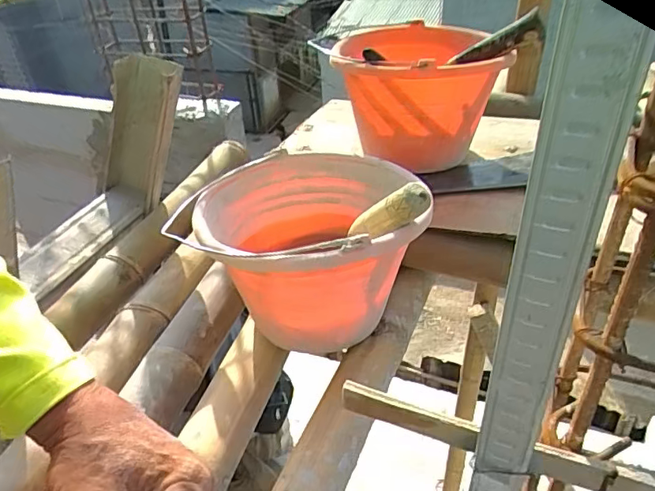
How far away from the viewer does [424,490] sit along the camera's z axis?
7.317ft

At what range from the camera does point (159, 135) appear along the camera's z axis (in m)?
0.77

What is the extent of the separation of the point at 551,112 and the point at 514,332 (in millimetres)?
126

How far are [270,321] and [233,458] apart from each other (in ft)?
0.48

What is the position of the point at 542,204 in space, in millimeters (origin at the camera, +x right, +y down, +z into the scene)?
(99, -19, 240)

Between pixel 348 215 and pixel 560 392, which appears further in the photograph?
pixel 348 215

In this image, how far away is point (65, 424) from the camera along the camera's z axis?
27.2 cm

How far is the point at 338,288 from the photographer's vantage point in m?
0.52

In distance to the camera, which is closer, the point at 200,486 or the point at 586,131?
the point at 586,131

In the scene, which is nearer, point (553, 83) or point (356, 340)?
point (553, 83)

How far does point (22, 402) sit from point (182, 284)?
417 millimetres

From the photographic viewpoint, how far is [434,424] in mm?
393

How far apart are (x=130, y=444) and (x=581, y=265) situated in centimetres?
24.4

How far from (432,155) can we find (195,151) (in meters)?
1.17

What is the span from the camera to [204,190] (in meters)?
0.57

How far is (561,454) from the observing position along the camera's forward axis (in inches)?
14.09

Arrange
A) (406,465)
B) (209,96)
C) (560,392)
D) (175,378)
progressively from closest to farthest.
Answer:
(560,392)
(175,378)
(209,96)
(406,465)

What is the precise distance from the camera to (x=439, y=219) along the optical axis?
2.140ft

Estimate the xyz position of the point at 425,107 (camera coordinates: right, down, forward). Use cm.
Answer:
(12.4, -17.4, 66.1)

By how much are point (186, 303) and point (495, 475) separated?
42.2 centimetres

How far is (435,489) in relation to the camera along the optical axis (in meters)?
2.22

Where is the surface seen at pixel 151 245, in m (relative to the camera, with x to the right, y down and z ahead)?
(-0.255, -0.001, 0.760)

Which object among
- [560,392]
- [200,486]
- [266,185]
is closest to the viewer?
[200,486]
